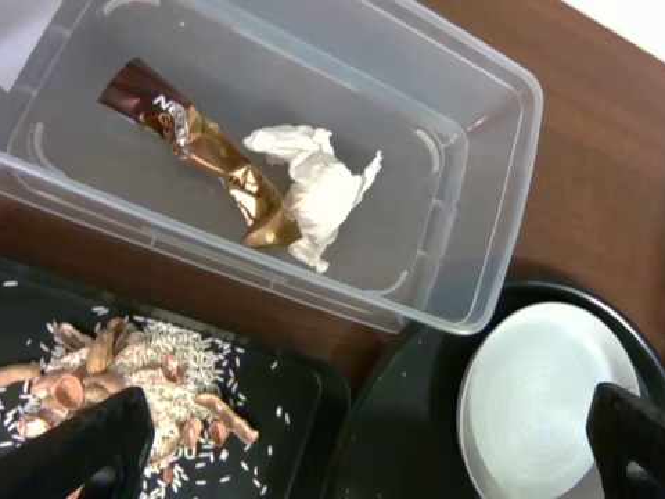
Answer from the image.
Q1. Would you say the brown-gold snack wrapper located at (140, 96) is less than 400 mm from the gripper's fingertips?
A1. Yep

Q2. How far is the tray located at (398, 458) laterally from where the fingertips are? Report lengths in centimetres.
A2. Probably 1.9 cm to the right.

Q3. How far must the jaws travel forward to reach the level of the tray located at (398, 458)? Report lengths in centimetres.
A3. 16.8 cm in the pointing direction.

